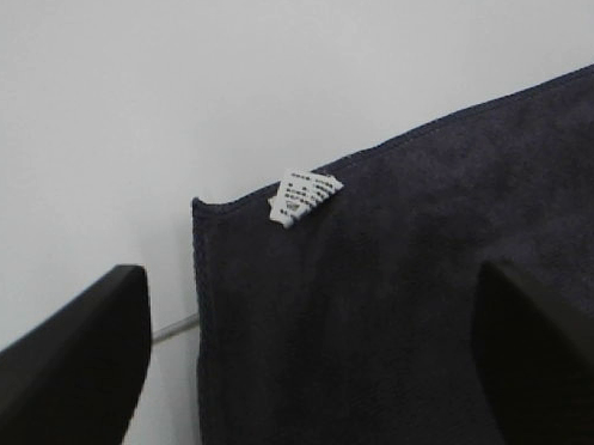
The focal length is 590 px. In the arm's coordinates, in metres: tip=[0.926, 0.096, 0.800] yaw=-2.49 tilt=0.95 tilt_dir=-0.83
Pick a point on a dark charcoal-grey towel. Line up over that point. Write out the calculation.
Dark charcoal-grey towel: at (335, 357)
Going straight down, the gripper lands at: (331, 385)
Offset right in the image ≈ 0.001 m
Offset up in the image ≈ 0.008 m
Image right, in the arm's axes = (cos(yaw), sin(yaw)) = (cos(-2.49), sin(-2.49)) = (-0.795, -0.606)
Image up, in the arm's axes = (-sin(yaw), cos(yaw)) = (0.606, -0.795)
Move = offset right * image right + offset up * image up = 0.001 * (-0.795, -0.606) + 0.008 * (0.606, -0.795) = (0.004, -0.007) m
New position = tip + move = (0.926, 0.096) + (0.004, -0.007) = (0.930, 0.089) m
Distance to move = sqrt(0.004^2 + (-0.007)^2) = 0.008 m
Lined up to begin with (within 0.02 m)? 0.008 < 0.02, so yes
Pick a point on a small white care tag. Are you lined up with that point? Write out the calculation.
Small white care tag: at (304, 189)
Going straight down, the gripper lands at: (331, 385)
Offset right in the image ≈ -0.009 m
Offset up in the image ≈ 0.070 m
Image right, in the arm's axes = (cos(yaw), sin(yaw)) = (cos(-2.49), sin(-2.49)) = (-0.795, -0.606)
Image up, in the arm's axes = (-sin(yaw), cos(yaw)) = (0.606, -0.795)
Move = offset right * image right + offset up * image up = -0.009 * (-0.795, -0.606) + 0.070 * (0.606, -0.795) = (0.050, -0.050) m
New position = tip + move = (0.926, 0.096) + (0.050, -0.050) = (0.976, 0.046) m
Distance to move = sqrt(0.050^2 + (-0.050)^2) = 0.071 m
Lined up (within 0.02 m)? 0.071 >= 0.02, so no
